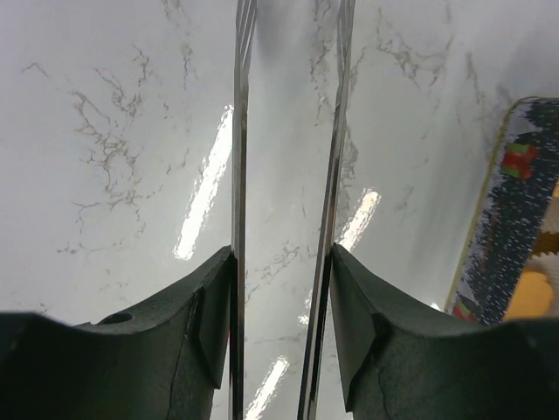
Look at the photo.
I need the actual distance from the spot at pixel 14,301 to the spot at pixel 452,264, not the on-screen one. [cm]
33.2 cm or so.

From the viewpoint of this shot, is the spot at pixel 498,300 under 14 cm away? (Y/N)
N

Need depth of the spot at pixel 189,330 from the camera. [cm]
It's roughly 7.7 cm from the lens.

